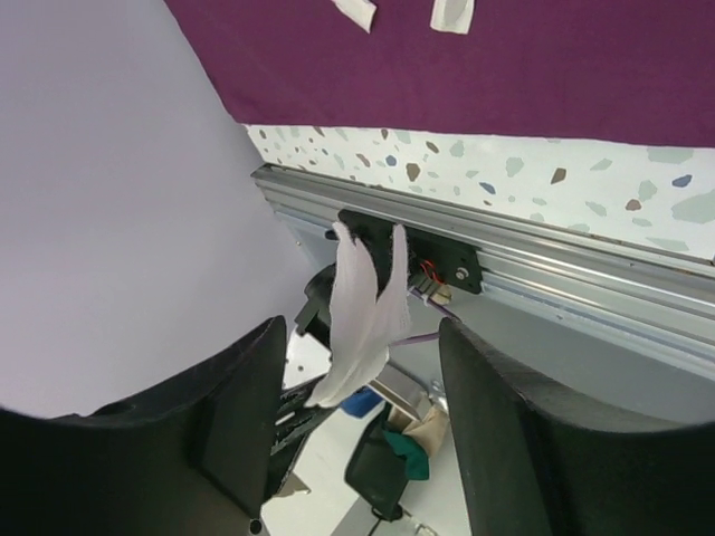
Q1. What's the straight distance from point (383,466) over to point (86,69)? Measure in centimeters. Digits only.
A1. 211.4

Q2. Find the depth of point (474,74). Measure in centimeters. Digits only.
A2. 28.5

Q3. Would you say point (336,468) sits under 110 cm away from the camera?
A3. No

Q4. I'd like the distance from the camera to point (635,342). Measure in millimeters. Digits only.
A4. 372

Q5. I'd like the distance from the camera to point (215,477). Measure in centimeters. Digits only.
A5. 8.0

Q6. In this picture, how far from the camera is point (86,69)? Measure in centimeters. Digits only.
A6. 48.4

